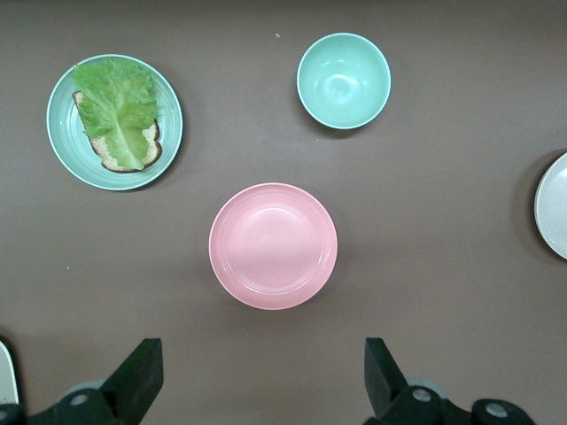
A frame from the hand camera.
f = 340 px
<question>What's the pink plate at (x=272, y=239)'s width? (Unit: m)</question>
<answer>Around 0.196 meters</answer>
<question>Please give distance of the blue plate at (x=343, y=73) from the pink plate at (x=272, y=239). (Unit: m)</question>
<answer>Around 0.282 meters</answer>
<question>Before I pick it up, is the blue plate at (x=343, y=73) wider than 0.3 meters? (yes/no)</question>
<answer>No</answer>
